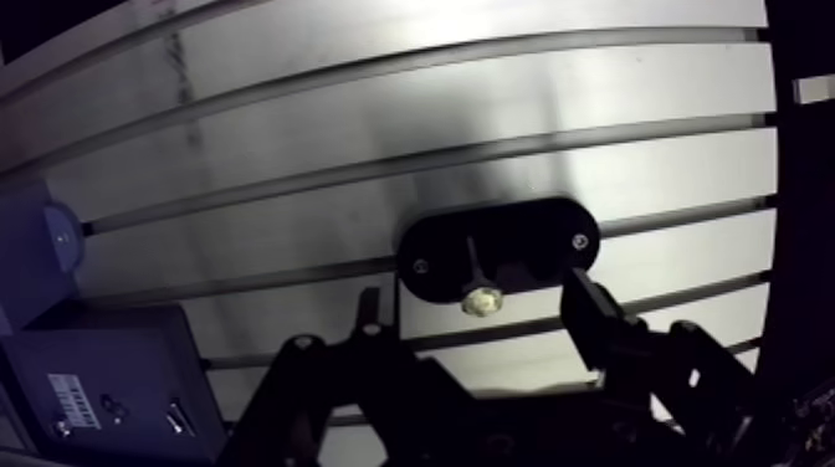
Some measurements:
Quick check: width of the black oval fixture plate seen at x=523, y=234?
4.4 cm.
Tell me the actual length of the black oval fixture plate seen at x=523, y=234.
10.4 cm.
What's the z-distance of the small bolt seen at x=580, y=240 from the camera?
22.7 cm.
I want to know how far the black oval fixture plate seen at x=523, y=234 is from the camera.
23.1 cm.
